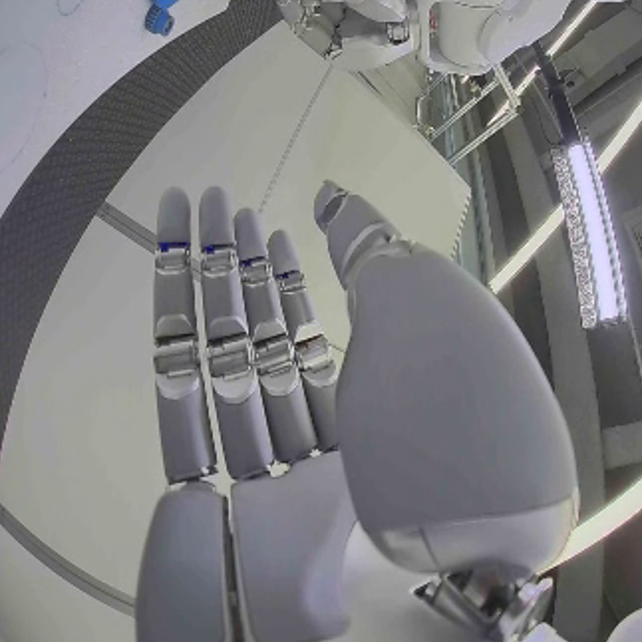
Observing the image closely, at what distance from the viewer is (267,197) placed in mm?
1098

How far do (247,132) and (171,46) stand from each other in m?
0.92

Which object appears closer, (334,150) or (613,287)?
(613,287)

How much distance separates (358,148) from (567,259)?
2296 millimetres

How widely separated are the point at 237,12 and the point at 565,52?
418.7cm

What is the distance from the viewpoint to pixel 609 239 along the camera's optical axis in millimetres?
352

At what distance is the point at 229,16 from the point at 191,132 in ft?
2.75

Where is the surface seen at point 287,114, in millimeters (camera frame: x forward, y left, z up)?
(1066, 176, 729)

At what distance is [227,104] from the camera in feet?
3.23

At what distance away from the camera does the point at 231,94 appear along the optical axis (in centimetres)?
98.1

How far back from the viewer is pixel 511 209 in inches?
91.67

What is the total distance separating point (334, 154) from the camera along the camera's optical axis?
1146 millimetres

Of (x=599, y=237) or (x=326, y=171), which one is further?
(x=326, y=171)

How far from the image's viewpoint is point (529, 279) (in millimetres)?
2259

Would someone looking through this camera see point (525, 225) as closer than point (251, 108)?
No

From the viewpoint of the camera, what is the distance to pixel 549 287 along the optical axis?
2.05m

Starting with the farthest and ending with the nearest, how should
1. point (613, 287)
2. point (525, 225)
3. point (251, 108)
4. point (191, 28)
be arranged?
1. point (525, 225)
2. point (251, 108)
3. point (613, 287)
4. point (191, 28)

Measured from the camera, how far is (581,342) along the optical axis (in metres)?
1.72

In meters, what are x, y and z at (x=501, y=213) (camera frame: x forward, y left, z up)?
(2.448, -1.998, 0.949)

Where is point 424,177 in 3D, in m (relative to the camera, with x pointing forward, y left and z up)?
(1.261, -0.532, 0.605)

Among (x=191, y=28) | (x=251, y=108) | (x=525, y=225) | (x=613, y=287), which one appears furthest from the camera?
(x=525, y=225)

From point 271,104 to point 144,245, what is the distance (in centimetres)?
70.6

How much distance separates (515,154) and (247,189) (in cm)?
294.0
